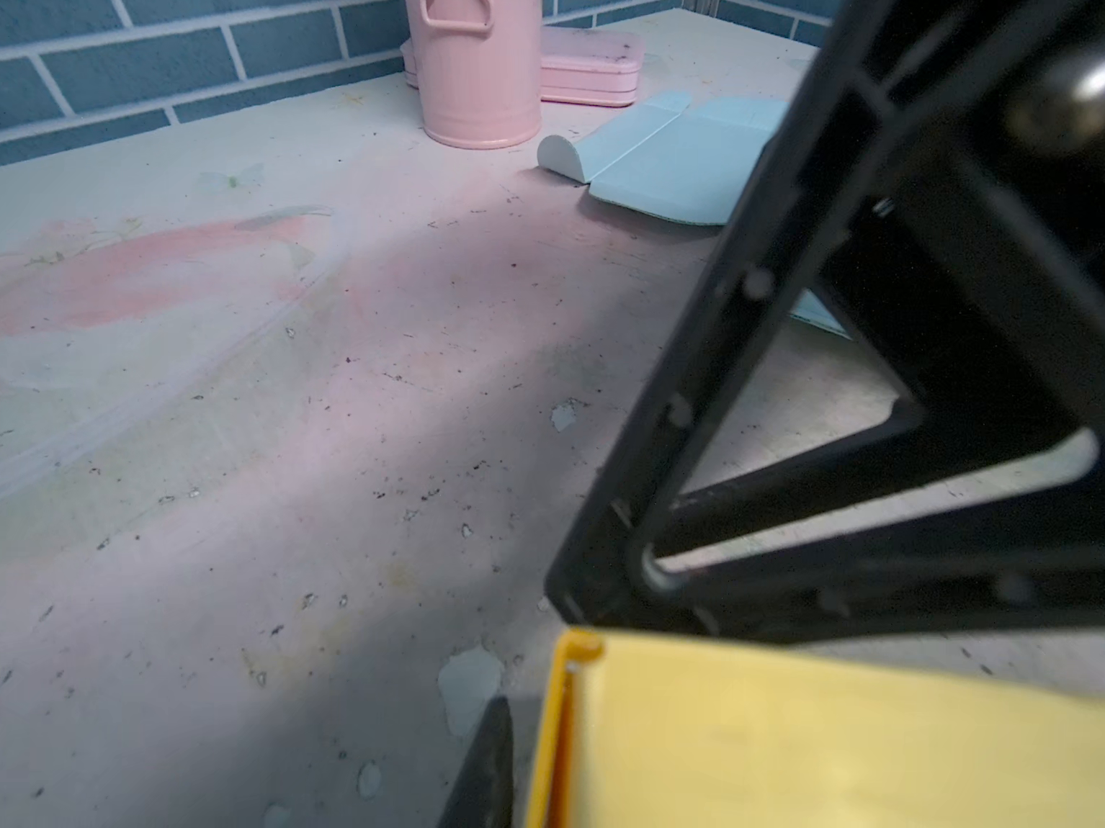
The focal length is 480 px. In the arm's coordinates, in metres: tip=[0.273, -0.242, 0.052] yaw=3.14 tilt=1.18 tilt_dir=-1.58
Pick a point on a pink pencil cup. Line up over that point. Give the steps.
Pink pencil cup: at (470, 4)
Where the gripper would land: (536, 717)
Error right in the image ≈ -0.040 m
Error up in the image ≈ 0.356 m
Image right, in the arm's axes = (cos(yaw), sin(yaw)) = (cos(3.14), sin(3.14)) = (-1.000, 0.002)
Image up, in the arm's axes = (-sin(yaw), cos(yaw)) = (-0.002, -1.000)
Move = error right * image right + error up * image up = -0.040 * (-1.000, 0.002) + 0.356 * (-0.002, -1.000) = (0.039, -0.356) m
Target = tip + move = (0.273, -0.242) + (0.039, -0.356) = (0.312, -0.598) m
Distance to move = sqrt(0.039^2 + (-0.356)^2) = 0.358 m
Lined up before the move (within 0.02 m)? 0.358 >= 0.02, so no
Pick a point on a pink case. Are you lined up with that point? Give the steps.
Pink case: at (591, 61)
Where the gripper would land: (536, 717)
Error right in the image ≈ 0.045 m
Error up in the image ≈ 0.443 m
Image right, in the arm's axes = (cos(yaw), sin(yaw)) = (cos(3.14), sin(3.14)) = (-1.000, 0.002)
Image up, in the arm's axes = (-sin(yaw), cos(yaw)) = (-0.002, -1.000)
Move = error right * image right + error up * image up = 0.045 * (-1.000, 0.002) + 0.443 * (-0.002, -1.000) = (-0.046, -0.443) m
Target = tip + move = (0.273, -0.242) + (-0.046, -0.443) = (0.227, -0.685) m
Distance to move = sqrt((-0.046)^2 + (-0.443)^2) = 0.445 m
Lined up (within 0.02 m)? 0.445 >= 0.02, so no
